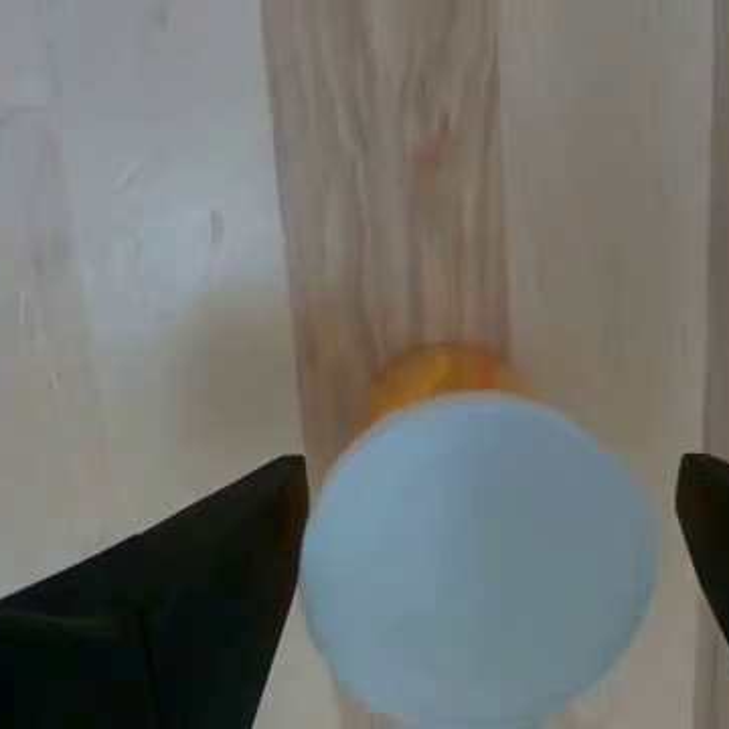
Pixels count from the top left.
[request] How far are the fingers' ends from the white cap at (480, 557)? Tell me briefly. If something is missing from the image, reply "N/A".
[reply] Straight-line range from the fingertips to the white cap at (480, 557): 2.8 centimetres.
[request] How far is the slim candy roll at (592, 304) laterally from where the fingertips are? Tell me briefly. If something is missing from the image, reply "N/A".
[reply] N/A
